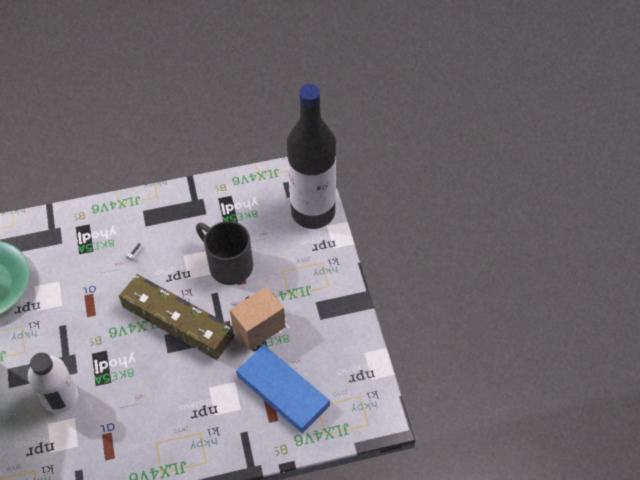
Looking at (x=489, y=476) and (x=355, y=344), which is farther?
(x=489, y=476)

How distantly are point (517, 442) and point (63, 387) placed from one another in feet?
4.212

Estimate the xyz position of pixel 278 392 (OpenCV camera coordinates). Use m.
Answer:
(-0.062, 0.228, 1.466)

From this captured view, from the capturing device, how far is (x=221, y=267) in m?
1.549

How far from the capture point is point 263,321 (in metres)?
1.485

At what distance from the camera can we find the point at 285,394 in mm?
1464

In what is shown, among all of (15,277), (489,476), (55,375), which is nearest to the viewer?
(55,375)

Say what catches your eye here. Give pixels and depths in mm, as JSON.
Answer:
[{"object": "bottle", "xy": [311, 164], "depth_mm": 1501}]

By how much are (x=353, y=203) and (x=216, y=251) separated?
115.8 cm

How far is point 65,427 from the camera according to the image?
146.2 centimetres

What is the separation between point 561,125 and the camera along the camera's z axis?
2882 millimetres

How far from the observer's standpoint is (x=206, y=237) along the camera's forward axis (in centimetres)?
155.2

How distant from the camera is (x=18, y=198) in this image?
2761 millimetres

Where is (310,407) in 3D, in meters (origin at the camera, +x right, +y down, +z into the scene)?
(-0.014, 0.248, 1.452)

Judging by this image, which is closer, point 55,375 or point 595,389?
point 55,375

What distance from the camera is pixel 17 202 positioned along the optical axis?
275.4 cm

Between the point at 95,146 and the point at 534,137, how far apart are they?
127.9cm

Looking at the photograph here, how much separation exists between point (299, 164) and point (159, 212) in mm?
300
